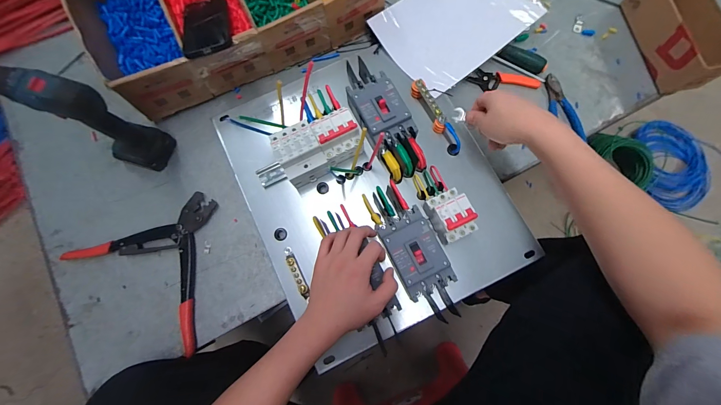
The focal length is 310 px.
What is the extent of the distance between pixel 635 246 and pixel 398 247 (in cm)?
27.7

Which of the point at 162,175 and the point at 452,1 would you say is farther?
the point at 452,1

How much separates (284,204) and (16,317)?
92.3cm

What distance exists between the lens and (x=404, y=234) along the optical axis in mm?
465

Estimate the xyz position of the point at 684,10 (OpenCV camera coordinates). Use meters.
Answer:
(0.655, -0.389, 0.617)

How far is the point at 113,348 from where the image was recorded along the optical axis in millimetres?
511

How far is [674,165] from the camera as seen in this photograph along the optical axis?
1.07 m

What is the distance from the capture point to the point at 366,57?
2.026ft

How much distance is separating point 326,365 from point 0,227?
113.3cm

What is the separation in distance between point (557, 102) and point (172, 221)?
0.76m

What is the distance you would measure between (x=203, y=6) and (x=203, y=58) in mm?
153

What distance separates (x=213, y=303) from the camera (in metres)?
0.52

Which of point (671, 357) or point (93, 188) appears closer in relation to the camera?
point (671, 357)

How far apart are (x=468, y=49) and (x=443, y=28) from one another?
2.63 inches

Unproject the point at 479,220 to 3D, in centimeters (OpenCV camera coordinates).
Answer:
(21.0, 3.1, 53.8)

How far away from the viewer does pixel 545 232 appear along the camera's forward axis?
103.1 centimetres

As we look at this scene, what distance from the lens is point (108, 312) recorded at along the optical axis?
20.47 inches

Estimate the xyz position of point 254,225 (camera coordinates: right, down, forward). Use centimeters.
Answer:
(-18.8, 4.1, 54.1)

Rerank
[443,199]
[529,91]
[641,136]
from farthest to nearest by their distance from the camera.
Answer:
[641,136], [529,91], [443,199]

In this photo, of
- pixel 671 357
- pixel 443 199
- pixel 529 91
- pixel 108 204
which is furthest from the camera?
pixel 529 91

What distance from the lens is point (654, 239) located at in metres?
0.33

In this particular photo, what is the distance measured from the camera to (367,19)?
60.0 cm

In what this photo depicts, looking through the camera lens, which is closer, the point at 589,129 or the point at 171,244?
the point at 171,244
